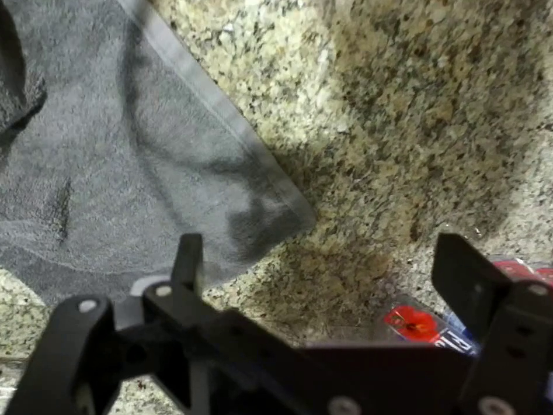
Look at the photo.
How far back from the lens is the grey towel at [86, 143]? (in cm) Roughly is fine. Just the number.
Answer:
35
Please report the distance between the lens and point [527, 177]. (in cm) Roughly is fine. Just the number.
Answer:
51
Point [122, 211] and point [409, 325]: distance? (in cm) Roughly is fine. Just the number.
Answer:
38
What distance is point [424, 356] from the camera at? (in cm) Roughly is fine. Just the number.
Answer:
10
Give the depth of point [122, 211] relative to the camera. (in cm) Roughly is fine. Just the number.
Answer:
40
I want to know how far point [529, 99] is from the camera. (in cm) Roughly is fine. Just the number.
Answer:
45
